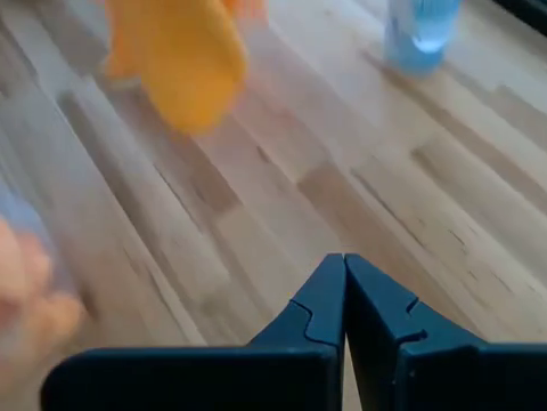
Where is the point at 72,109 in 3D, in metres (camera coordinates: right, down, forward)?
(-0.207, -0.100, 0.405)

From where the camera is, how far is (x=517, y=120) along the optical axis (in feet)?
0.988

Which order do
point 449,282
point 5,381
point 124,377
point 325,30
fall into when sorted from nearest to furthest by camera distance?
point 124,377
point 449,282
point 5,381
point 325,30

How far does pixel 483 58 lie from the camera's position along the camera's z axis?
0.329 meters

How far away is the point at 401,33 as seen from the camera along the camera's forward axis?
301mm

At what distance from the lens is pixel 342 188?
12.32 inches

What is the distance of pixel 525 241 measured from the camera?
0.266 m

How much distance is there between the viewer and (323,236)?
0.990 ft

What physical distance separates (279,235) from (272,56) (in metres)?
0.190

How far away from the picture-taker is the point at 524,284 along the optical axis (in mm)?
256

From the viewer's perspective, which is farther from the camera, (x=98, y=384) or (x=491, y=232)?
(x=491, y=232)

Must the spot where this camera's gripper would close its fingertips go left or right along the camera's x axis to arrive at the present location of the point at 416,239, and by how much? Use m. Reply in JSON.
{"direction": "right", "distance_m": 0.092}

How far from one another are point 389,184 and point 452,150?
64 millimetres

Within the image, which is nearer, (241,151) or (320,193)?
(320,193)

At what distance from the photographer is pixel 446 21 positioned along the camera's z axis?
0.283 m

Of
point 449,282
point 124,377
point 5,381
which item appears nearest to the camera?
point 124,377

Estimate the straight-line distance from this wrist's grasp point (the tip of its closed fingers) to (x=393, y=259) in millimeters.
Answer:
191

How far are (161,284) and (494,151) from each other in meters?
0.301

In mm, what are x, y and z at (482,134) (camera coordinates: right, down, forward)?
(182, -62, 304)

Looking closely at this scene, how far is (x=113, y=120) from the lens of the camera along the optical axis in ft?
1.276

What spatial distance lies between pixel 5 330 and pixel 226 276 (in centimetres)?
14.5

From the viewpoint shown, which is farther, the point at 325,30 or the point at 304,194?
the point at 325,30

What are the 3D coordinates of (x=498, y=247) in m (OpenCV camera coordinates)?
(0.174, 0.032, 0.269)

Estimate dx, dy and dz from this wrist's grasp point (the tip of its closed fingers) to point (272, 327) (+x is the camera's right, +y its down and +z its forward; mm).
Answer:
(-22, 2, -43)

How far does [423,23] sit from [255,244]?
22.4 centimetres

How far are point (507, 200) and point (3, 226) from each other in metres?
0.388

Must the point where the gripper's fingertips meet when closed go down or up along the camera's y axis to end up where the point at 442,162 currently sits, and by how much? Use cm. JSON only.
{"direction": "up", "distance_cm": 5.5}
